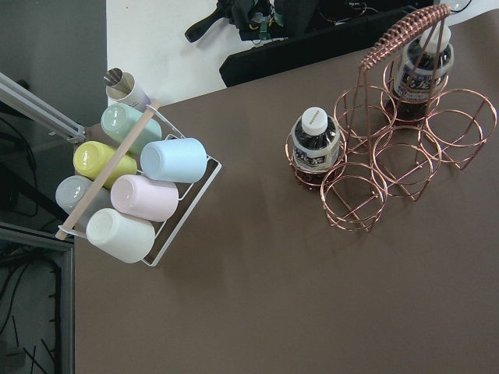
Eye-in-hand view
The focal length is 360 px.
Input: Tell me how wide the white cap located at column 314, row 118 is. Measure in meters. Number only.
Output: 0.032
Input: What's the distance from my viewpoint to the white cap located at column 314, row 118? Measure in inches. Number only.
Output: 18.3
